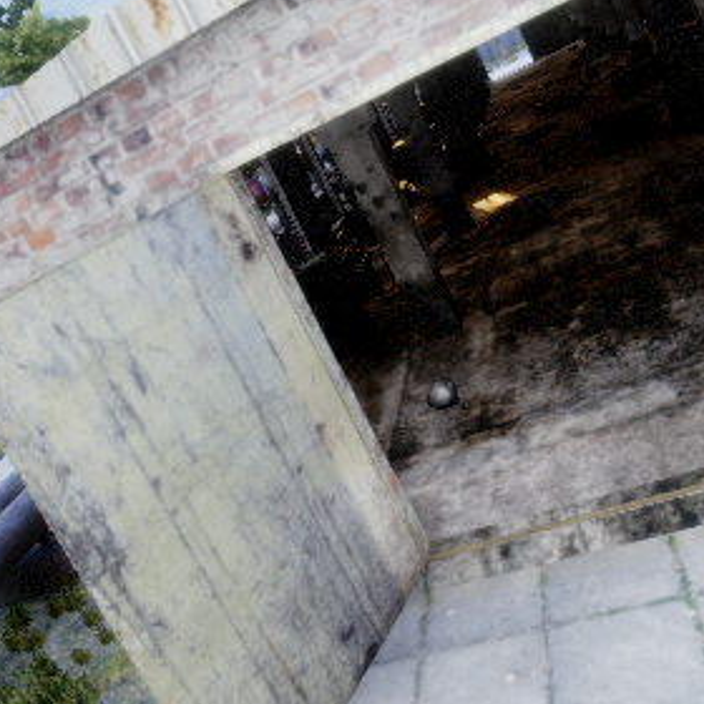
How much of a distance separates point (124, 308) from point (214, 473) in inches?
52.1

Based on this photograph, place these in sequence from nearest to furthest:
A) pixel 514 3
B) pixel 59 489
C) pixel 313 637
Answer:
pixel 59 489 < pixel 514 3 < pixel 313 637

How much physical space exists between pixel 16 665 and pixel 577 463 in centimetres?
668

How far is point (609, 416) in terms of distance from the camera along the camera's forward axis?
8368mm

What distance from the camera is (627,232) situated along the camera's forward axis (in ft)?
43.0

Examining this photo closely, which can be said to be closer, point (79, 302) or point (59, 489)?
point (59, 489)

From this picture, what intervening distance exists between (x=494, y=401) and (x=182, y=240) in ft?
16.9

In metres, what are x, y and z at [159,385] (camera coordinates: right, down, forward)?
(-1.32, 0.21, 5.38)

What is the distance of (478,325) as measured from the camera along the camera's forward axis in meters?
12.3

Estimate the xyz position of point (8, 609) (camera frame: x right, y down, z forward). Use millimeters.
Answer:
(-4702, 3457, 10832)

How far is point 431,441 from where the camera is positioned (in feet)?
31.4

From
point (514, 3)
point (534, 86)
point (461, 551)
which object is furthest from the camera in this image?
point (534, 86)

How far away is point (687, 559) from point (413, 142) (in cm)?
1254

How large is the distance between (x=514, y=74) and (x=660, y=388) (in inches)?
1740

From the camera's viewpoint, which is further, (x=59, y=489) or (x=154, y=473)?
(x=154, y=473)

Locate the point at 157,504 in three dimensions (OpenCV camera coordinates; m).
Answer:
(-1.28, 0.96, 5.20)

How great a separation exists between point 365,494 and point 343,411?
711mm

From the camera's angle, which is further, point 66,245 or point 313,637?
point 66,245

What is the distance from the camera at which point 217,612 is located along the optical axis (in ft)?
17.9

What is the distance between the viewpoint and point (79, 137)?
21.1ft

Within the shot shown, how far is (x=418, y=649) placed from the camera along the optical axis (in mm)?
6667

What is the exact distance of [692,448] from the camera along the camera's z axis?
7304 mm

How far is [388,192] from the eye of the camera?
11710 mm
